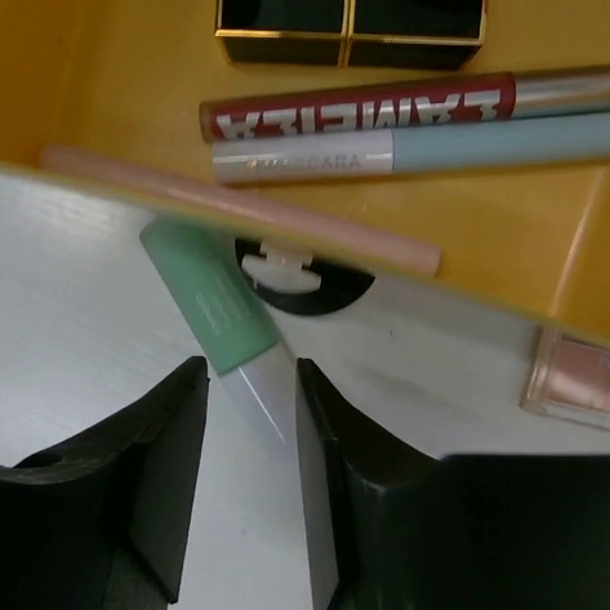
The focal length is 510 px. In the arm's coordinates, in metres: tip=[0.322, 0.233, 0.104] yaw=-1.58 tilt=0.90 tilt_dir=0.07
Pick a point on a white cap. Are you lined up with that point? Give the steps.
White cap: pixel (259, 387)
Where the gripper would land, going straight down: (271, 354)
Gap right in the image ~ -0.007 m
Gap up in the image ~ -0.017 m
Image right, in the arm's axes = (cos(yaw), sin(yaw)) = (cos(-1.58), sin(-1.58)) = (-0.009, -1.000)
Image up, in the arm's axes = (-sin(yaw), cos(yaw)) = (1.000, -0.009)
Move = gap right * image right + gap up * image up = -0.007 * (-0.009, -1.000) + (-0.017) * (1.000, -0.009) = (-0.017, 0.007) m
New position = tip + move = (0.322, 0.233) + (-0.017, 0.007) = (0.305, 0.240) m
Length of the move = sqrt((-0.017)**2 + 0.007**2) = 0.018 m
Lined up (within 0.02 m)? 0.018 < 0.02, so yes
